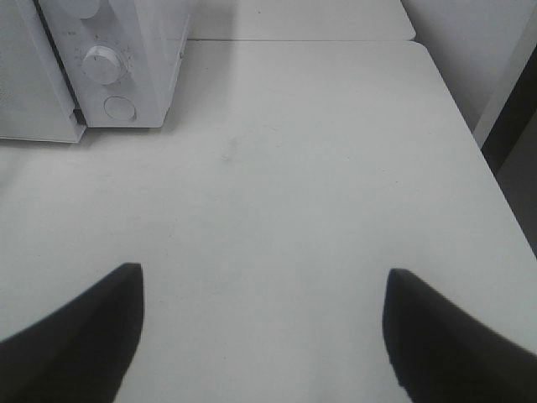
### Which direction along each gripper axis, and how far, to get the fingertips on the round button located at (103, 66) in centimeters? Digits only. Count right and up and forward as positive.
[-16.5, 3.1, 35.9]

